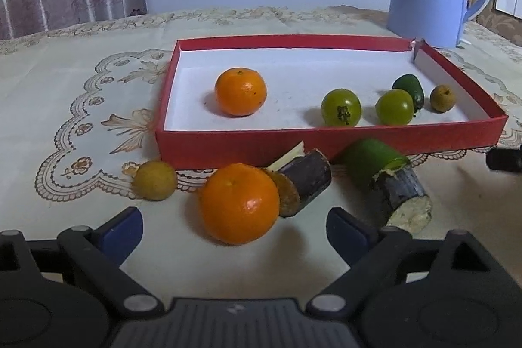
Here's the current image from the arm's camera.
Operator: If motion from the large orange located at 240,203's position to the small yellow fruit located at 155,179's position continued one more equal step, would it end up to the left or right of the small yellow fruit located at 155,179?
Robot: Left.
Operator: If a detector's box for the large orange located at 240,203 landed squarely on the small yellow fruit located at 155,179, is the box displaced to the left or right of where it belongs?
Robot: Left.
